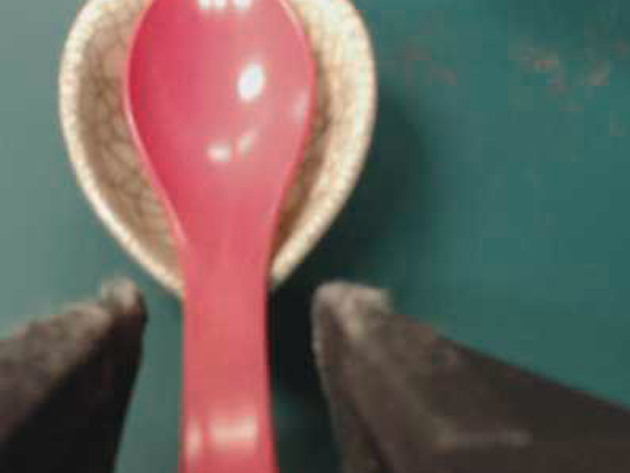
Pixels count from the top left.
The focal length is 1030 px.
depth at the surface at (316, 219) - 20.5 cm
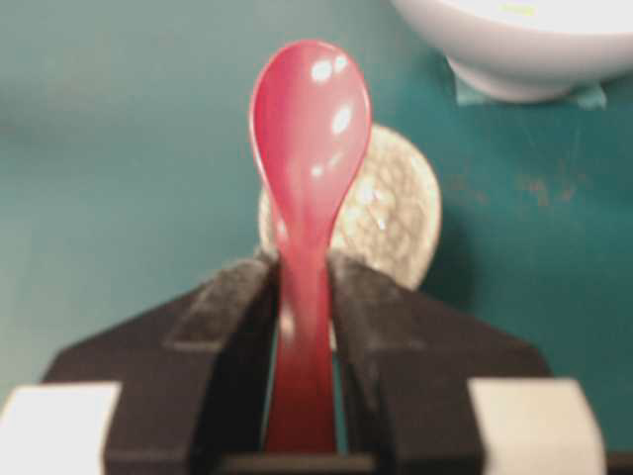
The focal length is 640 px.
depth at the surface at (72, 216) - 26.6 cm
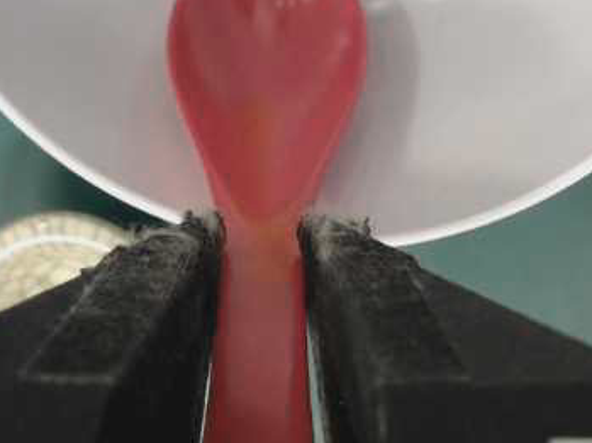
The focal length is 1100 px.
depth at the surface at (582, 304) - 25.7 cm
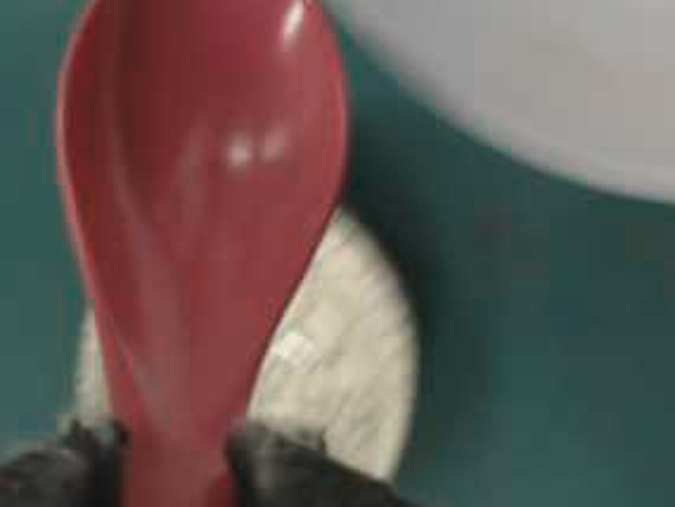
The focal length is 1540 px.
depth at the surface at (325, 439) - 29.2 cm
